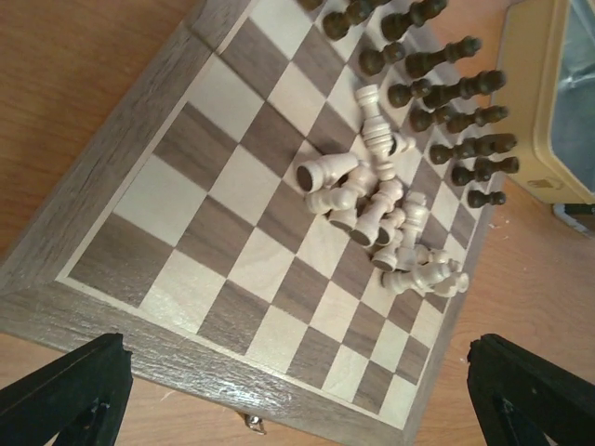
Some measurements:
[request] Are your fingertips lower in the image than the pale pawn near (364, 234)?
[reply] Yes.
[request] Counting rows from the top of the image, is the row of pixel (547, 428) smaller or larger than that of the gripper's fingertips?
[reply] The row number is larger for pixel (547, 428).
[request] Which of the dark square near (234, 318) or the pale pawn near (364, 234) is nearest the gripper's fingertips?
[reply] The closer one is the dark square.
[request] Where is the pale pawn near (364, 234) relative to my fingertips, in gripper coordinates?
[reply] The fingertips will meet the pale pawn near (364, 234) after a gripper-frame move of 3.8 cm to the right, 2.4 cm down and 12.0 cm forward.
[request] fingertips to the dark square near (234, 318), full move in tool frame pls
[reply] Shift 3.3 cm to the left, 4.9 cm down and 7.6 cm forward.
